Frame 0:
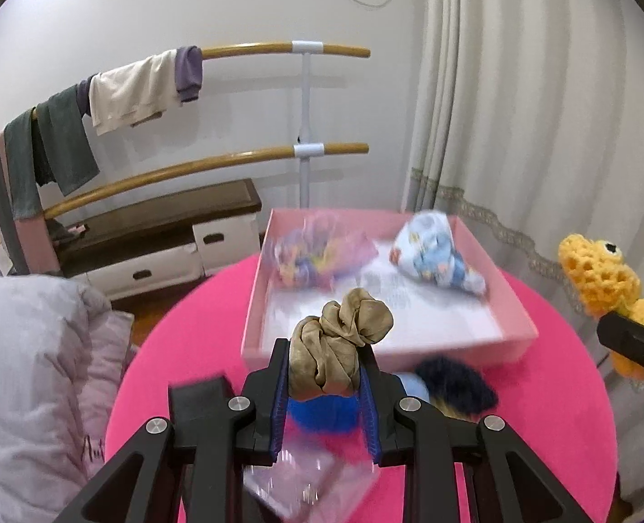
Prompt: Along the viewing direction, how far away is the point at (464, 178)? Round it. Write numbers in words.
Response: one hundred twenty-seven centimetres

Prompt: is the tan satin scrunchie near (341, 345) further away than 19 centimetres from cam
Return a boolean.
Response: false

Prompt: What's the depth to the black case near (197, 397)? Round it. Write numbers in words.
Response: twenty centimetres

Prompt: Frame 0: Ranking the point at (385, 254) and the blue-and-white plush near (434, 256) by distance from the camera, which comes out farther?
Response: the point at (385, 254)

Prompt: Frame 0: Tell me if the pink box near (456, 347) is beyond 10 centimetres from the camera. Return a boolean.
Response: true

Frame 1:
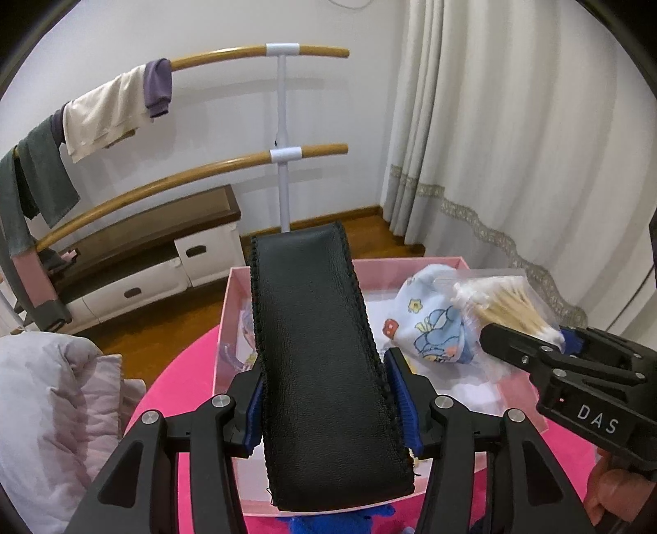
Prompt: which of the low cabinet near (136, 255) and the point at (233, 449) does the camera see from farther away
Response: the low cabinet near (136, 255)

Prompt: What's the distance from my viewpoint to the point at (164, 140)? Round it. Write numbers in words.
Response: eighty-four centimetres

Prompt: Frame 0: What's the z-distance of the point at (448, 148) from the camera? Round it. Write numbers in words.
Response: one hundred twenty-six centimetres

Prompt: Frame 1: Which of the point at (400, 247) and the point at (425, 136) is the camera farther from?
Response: the point at (400, 247)

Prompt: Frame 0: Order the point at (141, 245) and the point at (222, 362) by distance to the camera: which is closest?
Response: the point at (222, 362)

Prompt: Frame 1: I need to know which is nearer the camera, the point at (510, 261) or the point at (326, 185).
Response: the point at (510, 261)

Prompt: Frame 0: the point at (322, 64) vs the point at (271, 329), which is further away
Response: the point at (322, 64)

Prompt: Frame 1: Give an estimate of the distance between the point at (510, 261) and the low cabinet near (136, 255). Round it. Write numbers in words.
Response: one hundred sixty-nine centimetres

